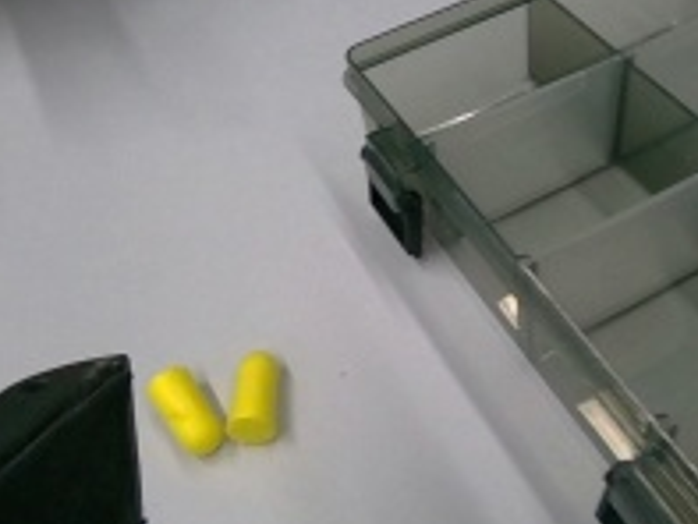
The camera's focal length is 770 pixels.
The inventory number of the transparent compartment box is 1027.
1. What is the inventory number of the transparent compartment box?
The inventory number of the transparent compartment box is 1027.
2. What's the range from the camera to the earplugs at (193, 416)? Roughly is fine.
202 millimeters
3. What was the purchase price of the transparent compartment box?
Cannot be determined from the photo.
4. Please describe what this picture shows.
The picture shows yellow foam earplugs lying on a pale surface beside a transparent, grey-tinted compartment box with dark latches, with a black object at the lower left edge.
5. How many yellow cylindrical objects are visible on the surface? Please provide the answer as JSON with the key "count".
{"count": 2}
